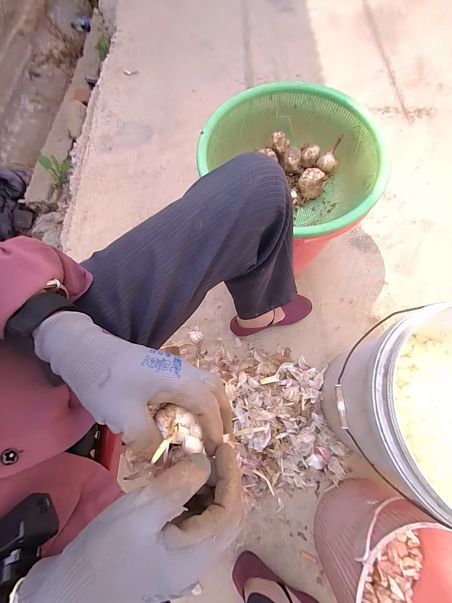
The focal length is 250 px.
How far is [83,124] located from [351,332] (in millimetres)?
1257

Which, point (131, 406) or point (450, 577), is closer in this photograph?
point (131, 406)

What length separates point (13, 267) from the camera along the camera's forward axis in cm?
20.4

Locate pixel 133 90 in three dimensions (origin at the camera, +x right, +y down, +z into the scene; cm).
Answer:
(-39.4, -90.3, 107.3)

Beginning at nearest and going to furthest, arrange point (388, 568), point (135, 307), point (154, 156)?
point (135, 307) < point (388, 568) < point (154, 156)

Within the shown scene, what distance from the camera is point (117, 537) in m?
0.164

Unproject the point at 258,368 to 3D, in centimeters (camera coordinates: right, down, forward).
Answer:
(8.2, 17.2, 64.3)

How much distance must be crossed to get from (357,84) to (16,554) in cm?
154.0

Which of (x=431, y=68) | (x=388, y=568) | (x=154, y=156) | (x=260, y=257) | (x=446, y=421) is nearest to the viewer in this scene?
(x=260, y=257)

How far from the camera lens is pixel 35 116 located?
1.460 meters

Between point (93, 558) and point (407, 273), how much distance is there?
36.08 inches

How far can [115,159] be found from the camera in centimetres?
92.9

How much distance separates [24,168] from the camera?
1.283 metres

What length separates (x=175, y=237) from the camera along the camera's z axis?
286 millimetres

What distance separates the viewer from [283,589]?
49.1cm

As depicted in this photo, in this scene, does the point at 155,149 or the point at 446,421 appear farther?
the point at 155,149

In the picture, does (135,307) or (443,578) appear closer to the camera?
(135,307)

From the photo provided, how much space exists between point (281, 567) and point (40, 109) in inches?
90.00

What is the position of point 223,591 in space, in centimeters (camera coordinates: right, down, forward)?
(-0.5, 61.9, 53.6)

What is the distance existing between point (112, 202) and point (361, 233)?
2.800 feet

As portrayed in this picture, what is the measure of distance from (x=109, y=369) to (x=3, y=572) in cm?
14.1

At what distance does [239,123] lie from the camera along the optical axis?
0.547 meters

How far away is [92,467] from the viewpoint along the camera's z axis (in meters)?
0.286
